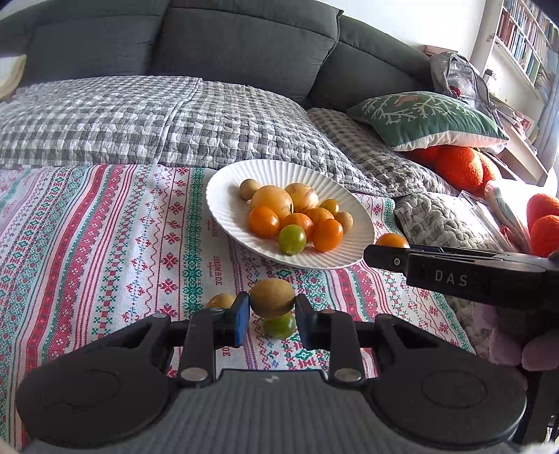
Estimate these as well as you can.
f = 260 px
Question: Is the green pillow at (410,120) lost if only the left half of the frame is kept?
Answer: yes

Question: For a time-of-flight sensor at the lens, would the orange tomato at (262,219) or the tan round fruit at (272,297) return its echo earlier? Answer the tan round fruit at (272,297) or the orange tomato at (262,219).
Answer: the tan round fruit

